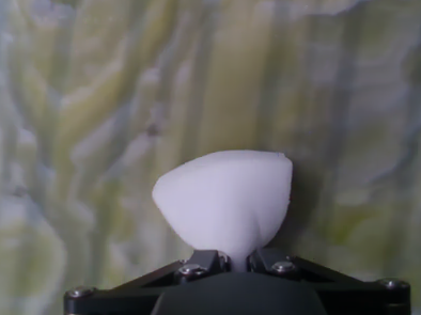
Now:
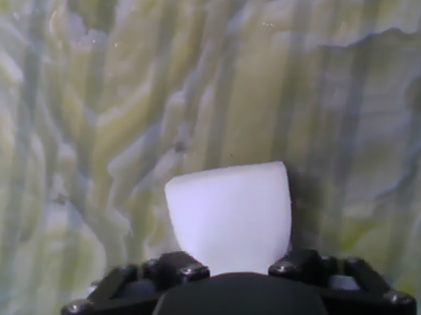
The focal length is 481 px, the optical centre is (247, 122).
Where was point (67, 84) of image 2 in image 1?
[30, 64]
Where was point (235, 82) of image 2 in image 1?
[213, 57]
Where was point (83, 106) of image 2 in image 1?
[47, 87]
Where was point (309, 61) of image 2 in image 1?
[294, 32]
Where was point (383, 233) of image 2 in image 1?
[383, 223]
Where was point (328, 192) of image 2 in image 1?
[319, 177]
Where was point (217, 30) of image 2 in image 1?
[193, 1]
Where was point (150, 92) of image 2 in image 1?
[120, 70]
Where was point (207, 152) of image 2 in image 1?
[183, 135]
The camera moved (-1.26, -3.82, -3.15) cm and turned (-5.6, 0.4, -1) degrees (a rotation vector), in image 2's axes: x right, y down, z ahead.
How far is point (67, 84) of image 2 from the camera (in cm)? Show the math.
Same point in image 1: (30, 64)
Lens distortion: small
With the camera's turn undone = (30, 64) rotated by (5.6, -0.4, 1) degrees = (24, 11)
Disparity in y = 11 - 84 = -73 px
Pixels from centre = 11 - 122 = -111 px
Depth = (focal length * move down - pixels from centre * move ahead) / disparity = (481 * (-3.82) - (-111) * (-3.15)) / (-73) = (-1837.42 - 349.65) / (-73) = -2187.07 / (-73) = 30.0 cm
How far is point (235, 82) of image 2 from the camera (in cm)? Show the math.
Same point in image 1: (213, 57)
Lens distortion: small
With the camera's turn undone = (213, 57) rotated by (5.6, -0.4, 1) degrees = (211, 8)
Disparity in y = 8 - 82 = -74 px
Pixels from centre = 8 - 122 = -114 px
Depth = (focal length * move down - pixels from centre * move ahead) / disparity = (481 * (-3.82) - (-114) * (-3.15)) / (-74) = (-1837.42 - 359.1) / (-74) = -2196.52 / (-74) = 29.7 cm
